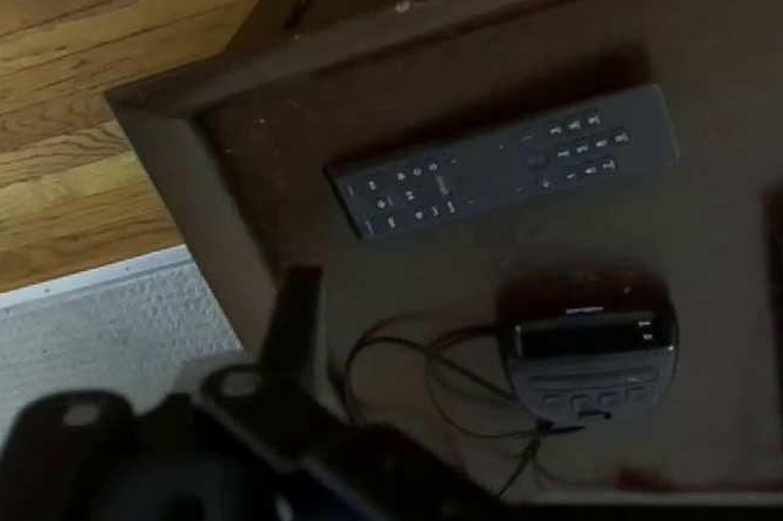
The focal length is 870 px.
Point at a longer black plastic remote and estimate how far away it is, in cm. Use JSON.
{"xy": [589, 143], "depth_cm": 43.3}
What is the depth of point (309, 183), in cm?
48.6
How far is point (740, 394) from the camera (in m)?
0.54
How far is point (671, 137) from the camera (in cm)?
42.6
